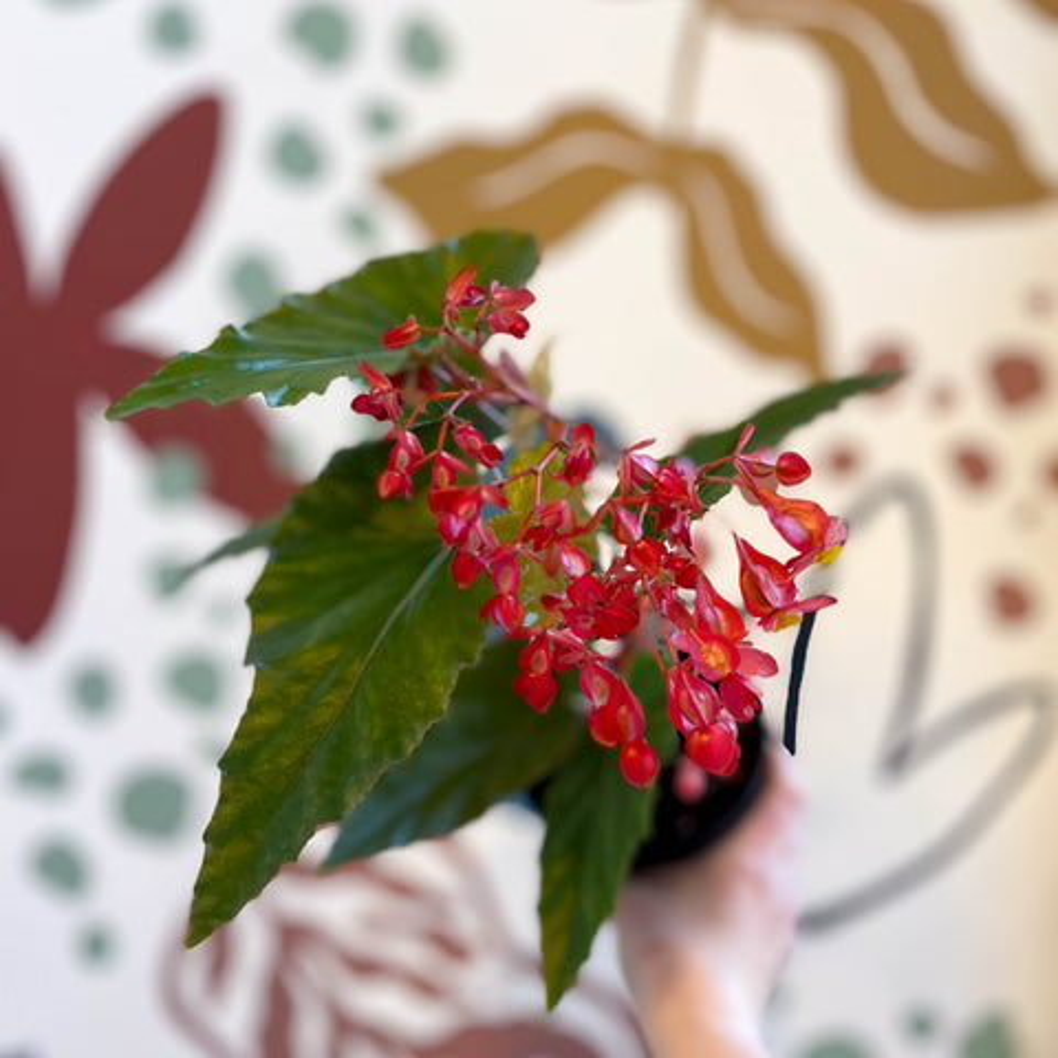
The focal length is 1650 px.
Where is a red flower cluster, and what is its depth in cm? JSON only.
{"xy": [569, 541], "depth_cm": 55.0}
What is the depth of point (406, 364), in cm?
59.1
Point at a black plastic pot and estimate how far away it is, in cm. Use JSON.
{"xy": [708, 810], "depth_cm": 77.4}
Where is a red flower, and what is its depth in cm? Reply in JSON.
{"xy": [772, 589], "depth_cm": 49.5}
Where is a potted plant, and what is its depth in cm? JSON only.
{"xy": [486, 596], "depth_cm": 57.6}
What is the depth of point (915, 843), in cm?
103.6
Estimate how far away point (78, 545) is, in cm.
106.3
